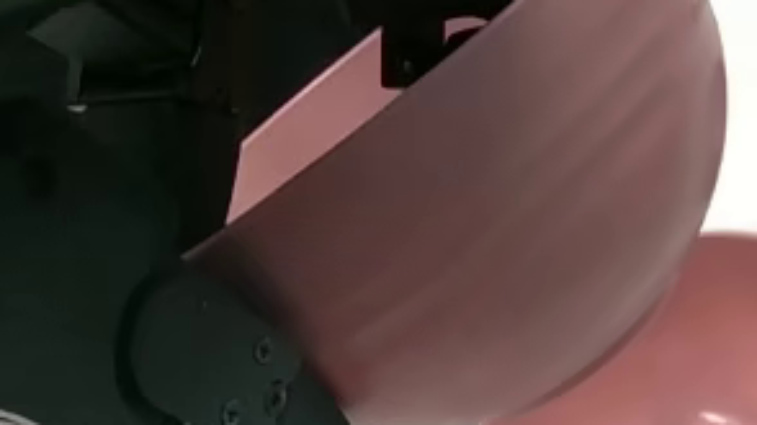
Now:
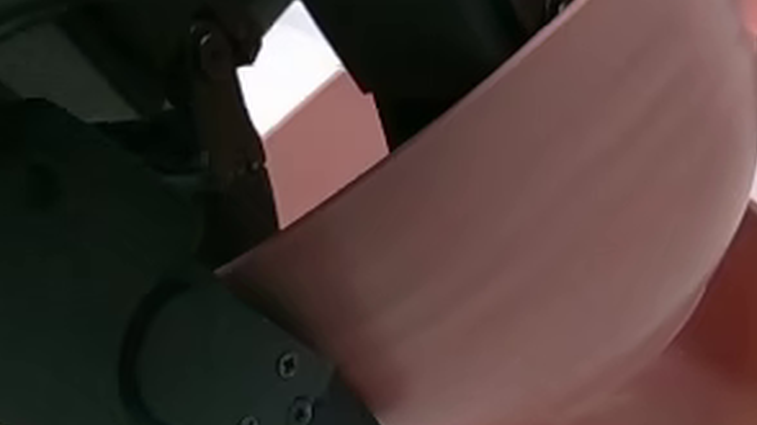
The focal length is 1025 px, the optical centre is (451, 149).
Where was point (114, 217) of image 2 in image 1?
on the gripper
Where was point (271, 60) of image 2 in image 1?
hidden
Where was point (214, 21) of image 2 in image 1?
moved
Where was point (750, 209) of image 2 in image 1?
out of view
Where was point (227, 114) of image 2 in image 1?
moved
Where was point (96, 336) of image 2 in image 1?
on the gripper
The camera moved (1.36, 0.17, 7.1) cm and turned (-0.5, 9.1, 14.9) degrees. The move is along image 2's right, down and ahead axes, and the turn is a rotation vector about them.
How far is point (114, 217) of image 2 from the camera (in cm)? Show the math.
Same point in image 1: it moves with the camera, so can't triangulate
Estimated depth ≈ 10.0 cm
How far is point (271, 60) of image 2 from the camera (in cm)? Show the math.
Same point in image 1: hidden, so can't triangulate
Estimated depth ≈ 51.6 cm
